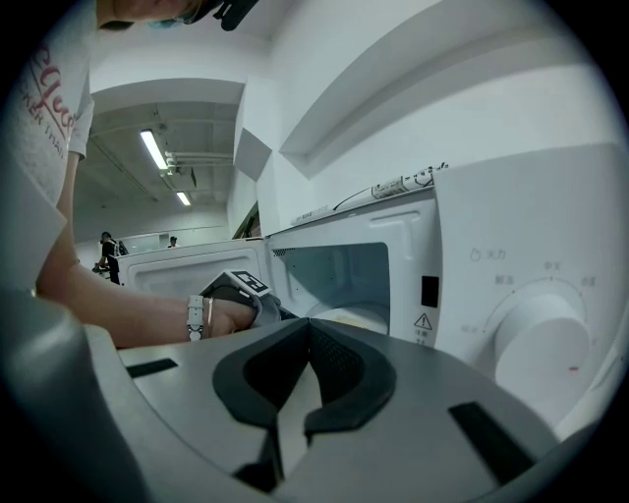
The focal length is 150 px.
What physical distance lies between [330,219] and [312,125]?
0.611 m

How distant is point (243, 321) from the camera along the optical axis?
0.166m

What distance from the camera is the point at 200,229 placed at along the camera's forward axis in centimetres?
487.9

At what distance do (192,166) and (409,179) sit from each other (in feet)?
12.647

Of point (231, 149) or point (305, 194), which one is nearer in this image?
point (305, 194)

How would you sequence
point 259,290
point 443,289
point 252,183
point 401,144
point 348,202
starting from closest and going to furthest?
1. point 443,289
2. point 348,202
3. point 259,290
4. point 401,144
5. point 252,183

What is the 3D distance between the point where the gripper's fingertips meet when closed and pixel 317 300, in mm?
329

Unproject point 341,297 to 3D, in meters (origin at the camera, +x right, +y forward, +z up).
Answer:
(0.085, 0.448, -0.153)

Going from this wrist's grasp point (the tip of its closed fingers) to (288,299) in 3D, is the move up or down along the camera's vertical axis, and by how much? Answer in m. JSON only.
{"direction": "down", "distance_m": 0.078}

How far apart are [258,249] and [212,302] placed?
181 millimetres

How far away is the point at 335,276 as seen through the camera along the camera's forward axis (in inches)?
19.15

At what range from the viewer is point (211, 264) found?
28.4cm

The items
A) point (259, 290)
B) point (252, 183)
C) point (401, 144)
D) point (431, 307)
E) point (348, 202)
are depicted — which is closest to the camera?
point (431, 307)

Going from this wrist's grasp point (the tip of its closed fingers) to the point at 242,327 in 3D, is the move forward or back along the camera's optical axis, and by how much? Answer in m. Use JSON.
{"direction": "forward", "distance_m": 0.058}

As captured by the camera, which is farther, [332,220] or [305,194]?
[305,194]

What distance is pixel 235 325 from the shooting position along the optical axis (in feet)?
0.534

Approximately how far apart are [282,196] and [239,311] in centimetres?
62.5

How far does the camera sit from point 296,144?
0.653 m

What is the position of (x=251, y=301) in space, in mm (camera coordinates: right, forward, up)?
(-83, 182, -70)

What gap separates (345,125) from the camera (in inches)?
19.93

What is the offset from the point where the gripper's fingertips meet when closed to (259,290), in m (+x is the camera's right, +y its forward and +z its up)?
(-0.071, 0.095, -0.007)

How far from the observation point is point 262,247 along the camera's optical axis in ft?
1.112

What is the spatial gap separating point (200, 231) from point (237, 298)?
637.6 centimetres

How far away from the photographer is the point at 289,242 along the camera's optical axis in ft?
0.832

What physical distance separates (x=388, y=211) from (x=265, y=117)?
0.945 m

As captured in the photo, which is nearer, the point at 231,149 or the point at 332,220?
the point at 332,220

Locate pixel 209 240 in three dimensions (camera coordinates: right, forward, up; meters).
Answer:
(-4.034, 5.057, 0.316)
